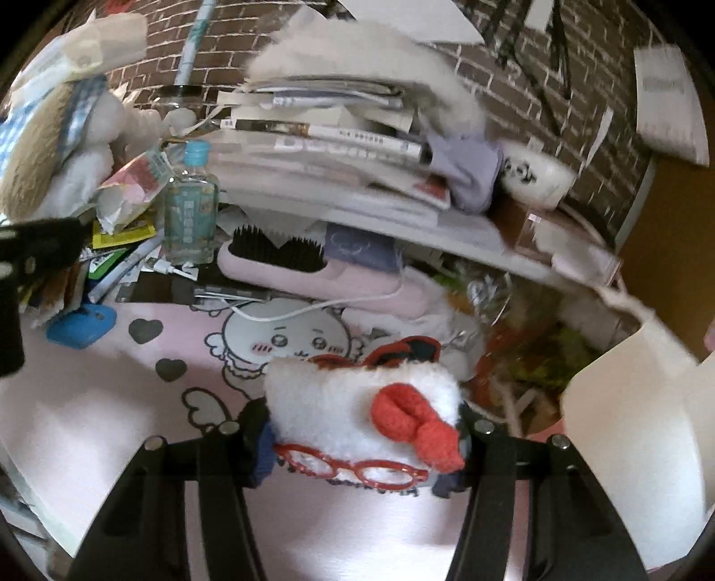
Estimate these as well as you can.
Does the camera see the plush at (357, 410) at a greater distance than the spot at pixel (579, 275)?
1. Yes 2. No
2
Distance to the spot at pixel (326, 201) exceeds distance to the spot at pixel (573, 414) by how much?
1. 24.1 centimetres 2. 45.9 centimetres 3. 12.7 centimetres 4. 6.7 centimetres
3
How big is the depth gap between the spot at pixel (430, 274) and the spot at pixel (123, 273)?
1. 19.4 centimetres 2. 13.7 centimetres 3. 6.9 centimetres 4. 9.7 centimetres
2
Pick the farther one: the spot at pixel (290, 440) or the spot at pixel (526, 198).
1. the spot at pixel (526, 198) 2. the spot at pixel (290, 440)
1
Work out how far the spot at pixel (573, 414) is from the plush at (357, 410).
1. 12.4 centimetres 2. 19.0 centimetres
1
